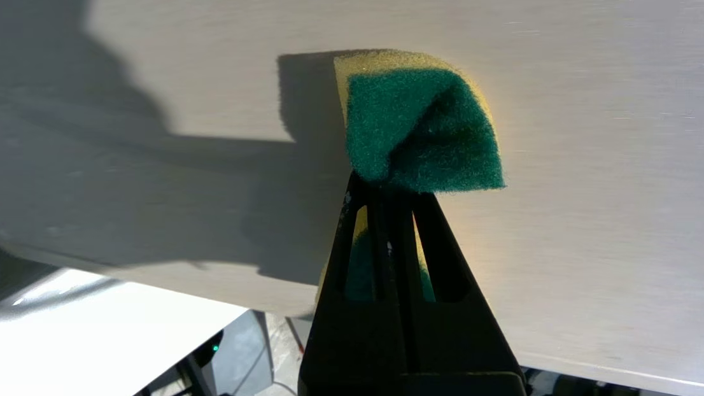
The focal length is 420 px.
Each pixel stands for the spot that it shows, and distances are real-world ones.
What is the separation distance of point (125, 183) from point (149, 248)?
3.6 centimetres

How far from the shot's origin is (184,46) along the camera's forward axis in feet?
0.494

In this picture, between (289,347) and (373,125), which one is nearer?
(373,125)

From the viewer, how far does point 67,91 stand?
0.580 ft

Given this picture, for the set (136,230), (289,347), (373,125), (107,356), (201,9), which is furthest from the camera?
(289,347)

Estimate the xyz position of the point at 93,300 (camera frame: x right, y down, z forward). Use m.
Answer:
(-0.160, 0.064, 0.255)

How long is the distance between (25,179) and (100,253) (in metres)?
0.053

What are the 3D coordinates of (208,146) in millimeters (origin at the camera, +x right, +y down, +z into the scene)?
(-59, -21, 169)

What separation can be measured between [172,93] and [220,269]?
0.086 m

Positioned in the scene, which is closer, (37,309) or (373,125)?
(373,125)

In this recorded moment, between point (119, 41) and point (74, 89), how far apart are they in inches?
1.45

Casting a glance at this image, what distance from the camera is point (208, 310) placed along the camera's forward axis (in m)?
0.306

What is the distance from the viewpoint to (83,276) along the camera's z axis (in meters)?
0.249

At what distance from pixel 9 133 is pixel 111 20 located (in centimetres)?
9.6

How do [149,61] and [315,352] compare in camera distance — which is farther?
[149,61]

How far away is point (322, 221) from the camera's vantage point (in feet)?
0.562

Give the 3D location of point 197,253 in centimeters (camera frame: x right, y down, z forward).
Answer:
(-7.5, 2.7, 20.1)

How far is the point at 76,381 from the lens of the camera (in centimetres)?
25.7

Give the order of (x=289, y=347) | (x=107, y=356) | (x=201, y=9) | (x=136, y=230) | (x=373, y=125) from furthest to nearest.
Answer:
(x=289, y=347) → (x=107, y=356) → (x=136, y=230) → (x=201, y=9) → (x=373, y=125)

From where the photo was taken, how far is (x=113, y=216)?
0.205 m

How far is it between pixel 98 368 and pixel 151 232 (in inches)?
5.04

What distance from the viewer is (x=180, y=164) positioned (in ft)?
0.584

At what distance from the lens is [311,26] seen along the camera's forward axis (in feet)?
0.440
